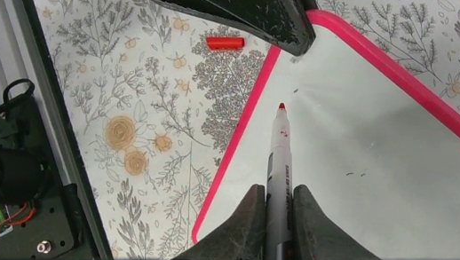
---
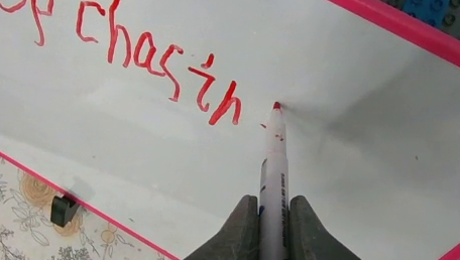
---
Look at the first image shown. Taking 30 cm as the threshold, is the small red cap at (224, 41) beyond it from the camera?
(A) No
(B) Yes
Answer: B
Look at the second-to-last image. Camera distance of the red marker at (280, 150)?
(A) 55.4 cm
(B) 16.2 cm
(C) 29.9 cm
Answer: B
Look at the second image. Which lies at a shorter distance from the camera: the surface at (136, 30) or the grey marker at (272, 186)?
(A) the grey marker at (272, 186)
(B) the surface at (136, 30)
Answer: A
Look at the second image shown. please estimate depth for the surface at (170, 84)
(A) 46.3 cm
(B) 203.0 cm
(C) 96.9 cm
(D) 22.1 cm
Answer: D
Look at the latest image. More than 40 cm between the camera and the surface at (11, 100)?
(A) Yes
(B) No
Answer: B
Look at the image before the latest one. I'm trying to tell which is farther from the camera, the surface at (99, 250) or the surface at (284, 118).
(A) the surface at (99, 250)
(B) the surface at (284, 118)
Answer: A
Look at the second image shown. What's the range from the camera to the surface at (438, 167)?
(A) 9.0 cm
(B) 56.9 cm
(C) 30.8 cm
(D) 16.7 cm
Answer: D
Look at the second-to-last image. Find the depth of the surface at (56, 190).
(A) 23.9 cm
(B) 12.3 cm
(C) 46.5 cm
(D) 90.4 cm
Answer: C
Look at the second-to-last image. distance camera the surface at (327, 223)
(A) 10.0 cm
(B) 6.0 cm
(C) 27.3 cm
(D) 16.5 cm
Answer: A
